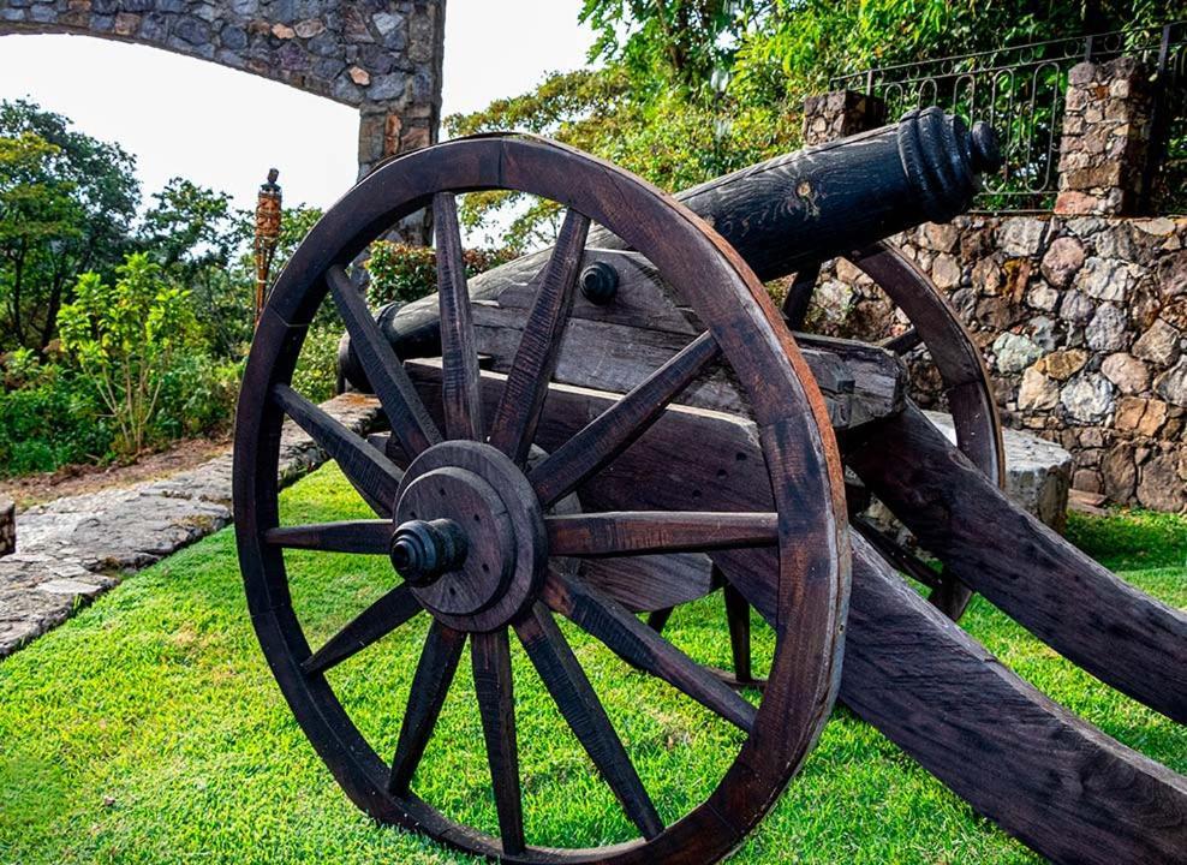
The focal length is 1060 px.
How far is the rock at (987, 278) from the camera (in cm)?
684.0
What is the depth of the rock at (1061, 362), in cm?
650.4
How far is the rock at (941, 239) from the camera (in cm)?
707.0
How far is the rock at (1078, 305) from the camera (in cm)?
641.4
